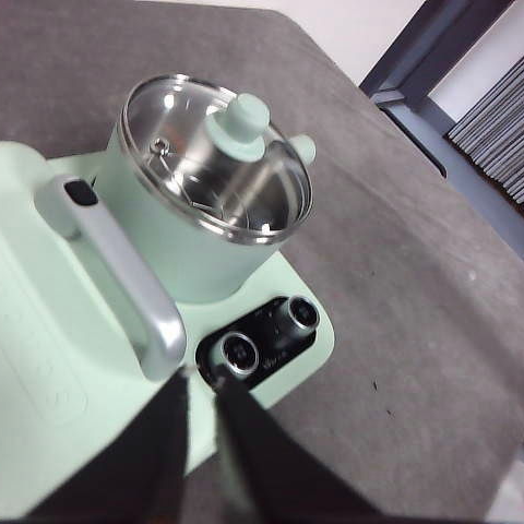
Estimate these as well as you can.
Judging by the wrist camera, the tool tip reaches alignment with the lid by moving up.
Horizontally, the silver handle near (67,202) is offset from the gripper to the left.
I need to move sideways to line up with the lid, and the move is 0.3 cm to the right.
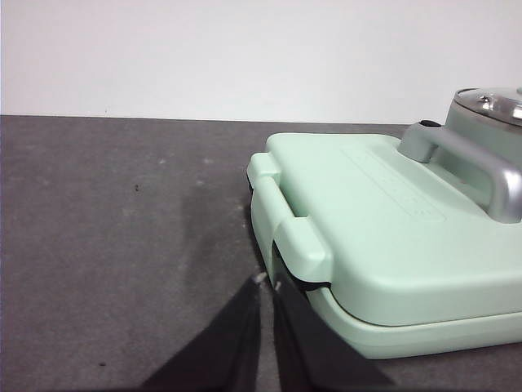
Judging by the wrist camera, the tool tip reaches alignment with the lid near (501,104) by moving up.
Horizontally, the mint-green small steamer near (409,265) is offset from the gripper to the right.
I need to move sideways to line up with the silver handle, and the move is 14.6 cm to the right.
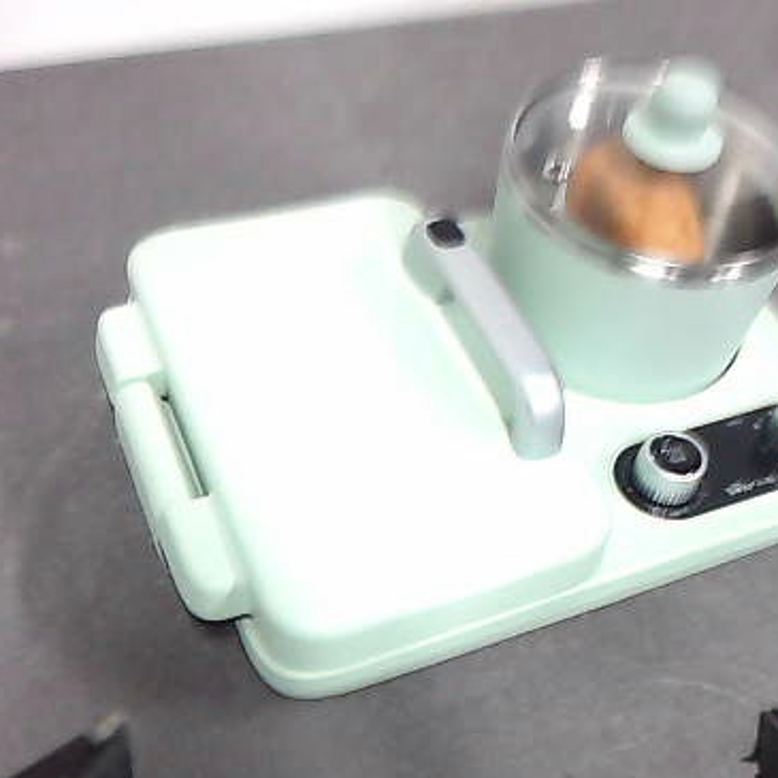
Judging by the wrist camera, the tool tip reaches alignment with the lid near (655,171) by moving up.
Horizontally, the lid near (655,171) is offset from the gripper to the right.
